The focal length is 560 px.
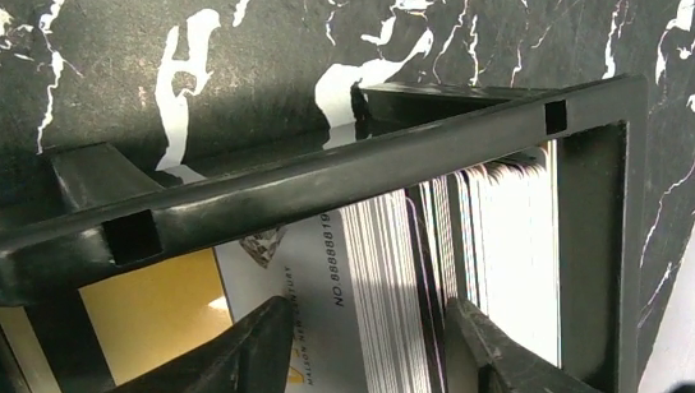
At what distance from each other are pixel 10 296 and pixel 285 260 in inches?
2.68

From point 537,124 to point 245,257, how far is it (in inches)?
3.25

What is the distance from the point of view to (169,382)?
0.087 meters

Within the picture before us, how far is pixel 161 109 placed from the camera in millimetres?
158

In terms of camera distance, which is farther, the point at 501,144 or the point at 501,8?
the point at 501,8

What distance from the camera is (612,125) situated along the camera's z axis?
134 mm

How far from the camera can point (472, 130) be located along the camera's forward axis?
0.113 metres

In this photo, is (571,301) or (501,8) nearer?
(571,301)

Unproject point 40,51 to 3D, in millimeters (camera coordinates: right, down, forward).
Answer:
(-74, -34, 143)

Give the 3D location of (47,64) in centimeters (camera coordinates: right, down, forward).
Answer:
(-7.2, -3.2, 14.4)

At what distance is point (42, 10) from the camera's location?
5.57 inches

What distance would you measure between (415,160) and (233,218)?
0.037 m

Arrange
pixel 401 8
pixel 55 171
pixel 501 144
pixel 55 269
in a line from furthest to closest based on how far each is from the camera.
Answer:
pixel 401 8 > pixel 55 171 > pixel 501 144 > pixel 55 269

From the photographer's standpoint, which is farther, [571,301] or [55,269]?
[571,301]

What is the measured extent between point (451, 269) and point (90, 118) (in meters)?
0.101

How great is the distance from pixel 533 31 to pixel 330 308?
146 millimetres

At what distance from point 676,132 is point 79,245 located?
29.0 cm

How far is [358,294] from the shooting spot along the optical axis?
12.7 cm

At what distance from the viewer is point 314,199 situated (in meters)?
0.099

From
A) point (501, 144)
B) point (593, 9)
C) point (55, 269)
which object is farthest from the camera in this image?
point (593, 9)

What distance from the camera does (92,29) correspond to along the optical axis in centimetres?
14.7

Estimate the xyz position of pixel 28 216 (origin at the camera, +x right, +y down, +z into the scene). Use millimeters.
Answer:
(-75, 5, 137)

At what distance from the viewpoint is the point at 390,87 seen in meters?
0.180
